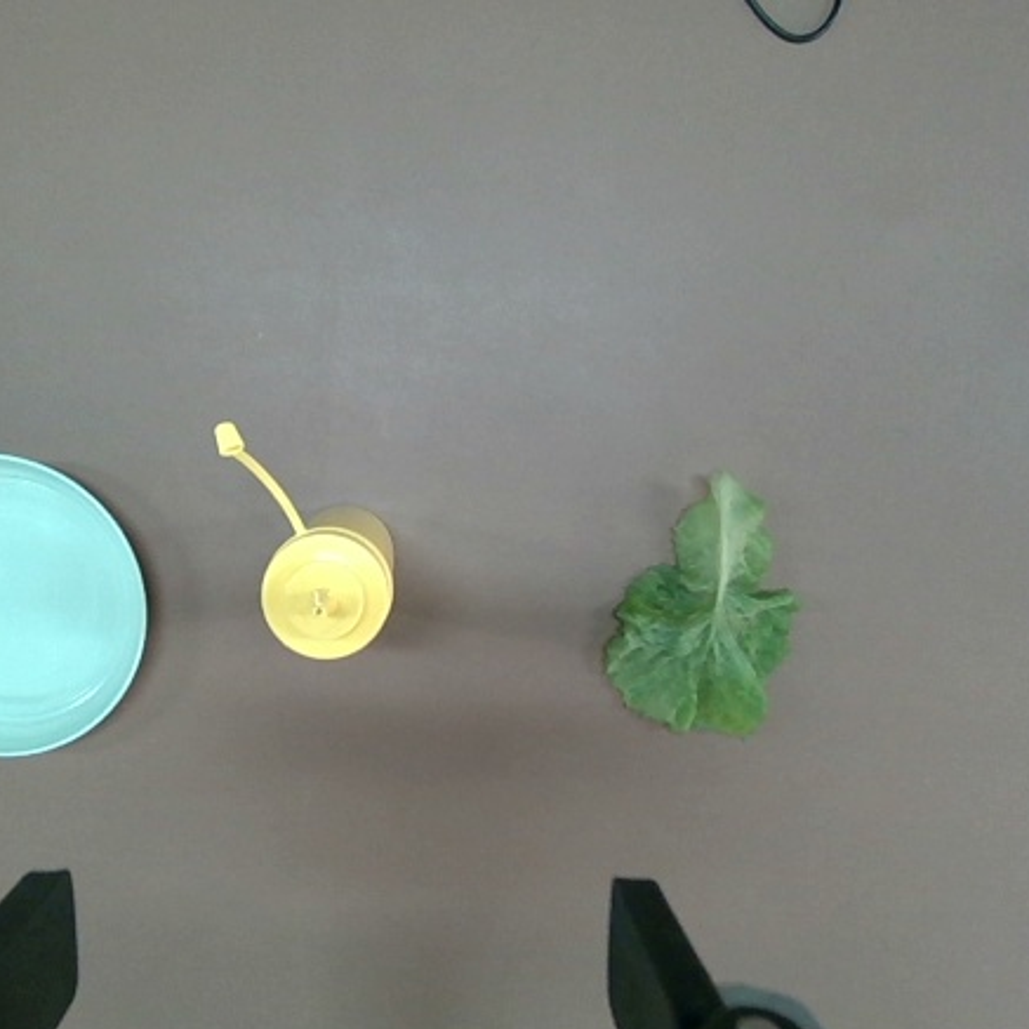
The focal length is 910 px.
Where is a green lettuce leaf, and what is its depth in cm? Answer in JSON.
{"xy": [695, 648], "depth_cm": 58.6}
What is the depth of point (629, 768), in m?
0.61
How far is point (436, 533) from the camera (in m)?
0.59
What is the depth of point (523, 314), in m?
0.57
